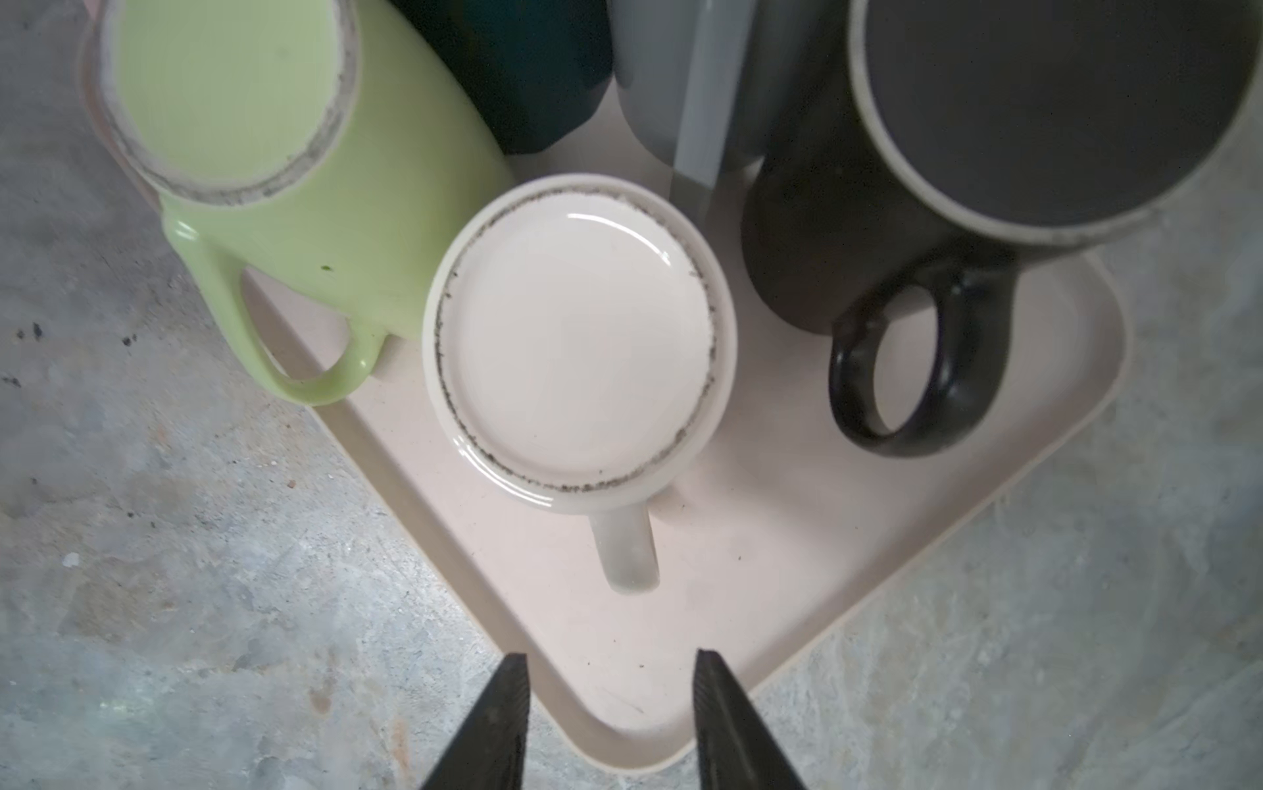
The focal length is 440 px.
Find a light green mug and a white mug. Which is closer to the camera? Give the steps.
Light green mug: at (304, 135), depth ≈ 9.0 cm
White mug: at (581, 324), depth ≈ 11.0 cm
Comparison: 9.0 < 11.0
Answer: light green mug
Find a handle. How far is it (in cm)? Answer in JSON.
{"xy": [217, 270], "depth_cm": 11.0}
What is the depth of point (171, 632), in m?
0.211
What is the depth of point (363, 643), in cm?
20.5
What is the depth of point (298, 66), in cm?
9.0
